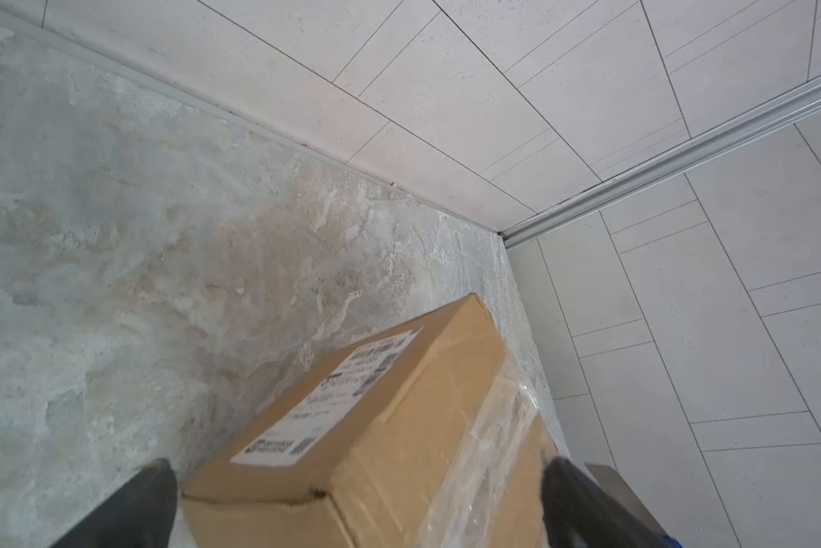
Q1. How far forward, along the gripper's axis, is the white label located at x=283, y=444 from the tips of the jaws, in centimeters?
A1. 8.0cm

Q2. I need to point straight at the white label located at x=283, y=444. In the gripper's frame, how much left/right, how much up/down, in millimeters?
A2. Left: 38mm, then down: 86mm

